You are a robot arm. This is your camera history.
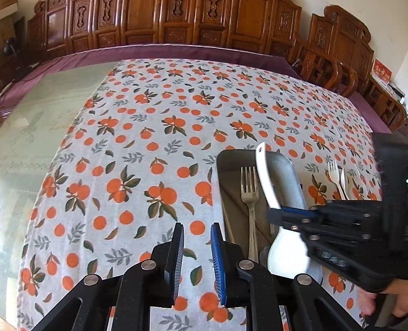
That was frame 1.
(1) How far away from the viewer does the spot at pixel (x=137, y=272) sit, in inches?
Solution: 3 in.
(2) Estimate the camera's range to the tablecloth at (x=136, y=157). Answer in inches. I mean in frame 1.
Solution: 12 in.
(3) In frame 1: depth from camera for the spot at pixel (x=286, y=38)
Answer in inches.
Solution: 39 in.
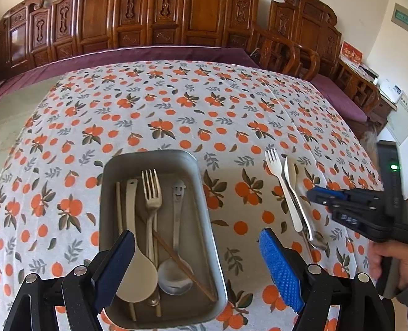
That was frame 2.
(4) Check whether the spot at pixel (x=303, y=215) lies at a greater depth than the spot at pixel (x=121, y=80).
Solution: No.
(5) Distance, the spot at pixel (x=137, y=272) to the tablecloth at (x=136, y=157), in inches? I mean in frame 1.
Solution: 10 in.
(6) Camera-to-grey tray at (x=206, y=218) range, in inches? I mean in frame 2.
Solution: 8 in.
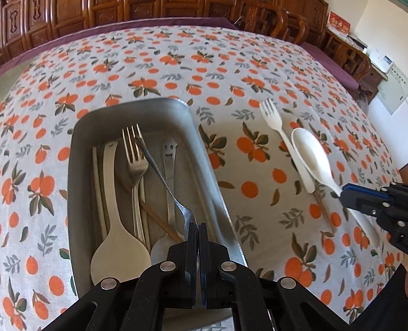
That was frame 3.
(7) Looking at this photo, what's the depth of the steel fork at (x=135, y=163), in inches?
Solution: 8 in.
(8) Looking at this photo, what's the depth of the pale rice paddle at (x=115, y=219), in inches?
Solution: 6 in.
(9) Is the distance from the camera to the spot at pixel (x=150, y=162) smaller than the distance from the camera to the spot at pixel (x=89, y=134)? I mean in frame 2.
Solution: Yes.
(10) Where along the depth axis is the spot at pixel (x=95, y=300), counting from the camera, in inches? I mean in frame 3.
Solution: 2 in.
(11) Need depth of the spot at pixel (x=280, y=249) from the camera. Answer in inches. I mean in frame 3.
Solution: 7 in.
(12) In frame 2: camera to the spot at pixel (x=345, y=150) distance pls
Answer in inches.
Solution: 17 in.
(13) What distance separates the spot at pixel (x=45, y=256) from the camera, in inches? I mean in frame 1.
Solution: 7 in.
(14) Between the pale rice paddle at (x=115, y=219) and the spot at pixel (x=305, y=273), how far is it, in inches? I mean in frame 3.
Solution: 8 in.
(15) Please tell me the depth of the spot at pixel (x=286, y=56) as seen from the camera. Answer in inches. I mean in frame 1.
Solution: 43 in.
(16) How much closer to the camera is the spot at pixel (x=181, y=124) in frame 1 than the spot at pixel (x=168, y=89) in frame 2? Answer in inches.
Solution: 3 in.
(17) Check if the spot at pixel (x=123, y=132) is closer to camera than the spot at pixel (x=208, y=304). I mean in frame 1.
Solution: No.
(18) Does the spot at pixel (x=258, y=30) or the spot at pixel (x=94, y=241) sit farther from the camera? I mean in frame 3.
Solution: The spot at pixel (x=258, y=30).
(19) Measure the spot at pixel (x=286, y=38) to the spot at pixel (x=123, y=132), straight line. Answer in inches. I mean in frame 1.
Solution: 50 in.
